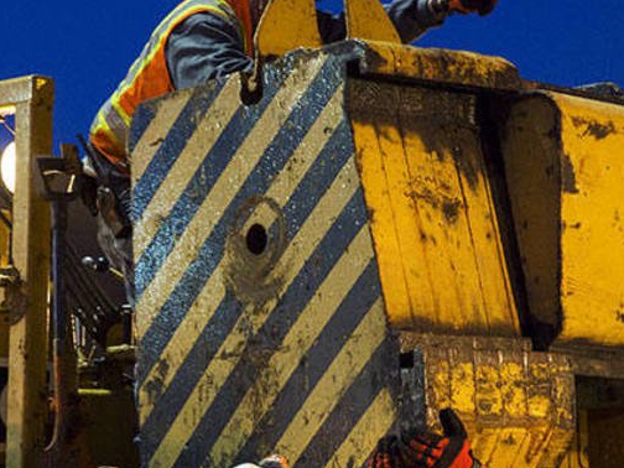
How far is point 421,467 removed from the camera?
10.5 feet

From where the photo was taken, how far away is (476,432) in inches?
129

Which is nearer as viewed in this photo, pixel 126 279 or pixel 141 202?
pixel 141 202

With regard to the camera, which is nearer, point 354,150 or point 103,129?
point 354,150

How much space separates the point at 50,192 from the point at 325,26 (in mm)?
1041

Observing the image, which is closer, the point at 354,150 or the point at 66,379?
the point at 354,150

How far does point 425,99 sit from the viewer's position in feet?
11.6

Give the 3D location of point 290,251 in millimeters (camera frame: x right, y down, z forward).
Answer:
(-51, 43, 3578)

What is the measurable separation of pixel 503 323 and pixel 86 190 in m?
1.67

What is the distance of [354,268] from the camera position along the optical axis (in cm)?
338

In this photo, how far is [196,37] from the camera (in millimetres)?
4342

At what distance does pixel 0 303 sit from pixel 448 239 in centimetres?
142

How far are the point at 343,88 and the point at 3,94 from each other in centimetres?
129

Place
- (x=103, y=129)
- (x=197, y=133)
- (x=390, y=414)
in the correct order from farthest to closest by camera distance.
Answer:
1. (x=103, y=129)
2. (x=197, y=133)
3. (x=390, y=414)

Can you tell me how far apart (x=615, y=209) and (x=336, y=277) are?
0.72 meters

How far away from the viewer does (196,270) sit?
3.84 m

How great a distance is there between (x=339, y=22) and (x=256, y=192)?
42.5 inches

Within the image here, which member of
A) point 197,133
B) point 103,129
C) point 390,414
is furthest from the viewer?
point 103,129

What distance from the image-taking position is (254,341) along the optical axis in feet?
12.0

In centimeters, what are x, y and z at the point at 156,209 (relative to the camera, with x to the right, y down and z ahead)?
(-41, -6, 400)

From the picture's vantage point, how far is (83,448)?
4076 millimetres

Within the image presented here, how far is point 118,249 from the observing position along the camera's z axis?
478cm

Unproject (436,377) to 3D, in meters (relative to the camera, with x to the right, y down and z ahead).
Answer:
(0.27, 0.31, 3.23)
